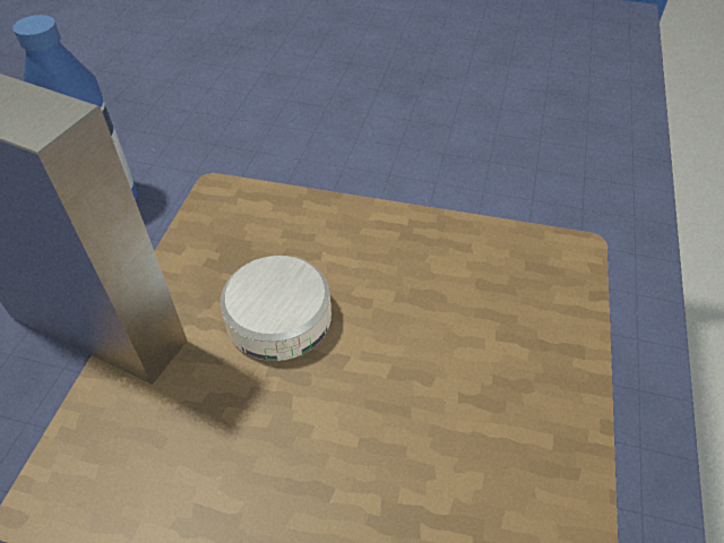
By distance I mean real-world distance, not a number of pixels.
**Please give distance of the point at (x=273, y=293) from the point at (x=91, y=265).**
14.9cm.

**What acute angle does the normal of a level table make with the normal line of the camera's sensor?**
41°.

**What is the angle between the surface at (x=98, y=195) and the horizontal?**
90°.

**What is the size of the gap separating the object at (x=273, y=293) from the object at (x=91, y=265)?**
3.2cm.

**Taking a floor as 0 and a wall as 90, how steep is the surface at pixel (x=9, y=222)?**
90°.

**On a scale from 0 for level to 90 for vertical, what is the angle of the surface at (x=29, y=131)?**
0°.

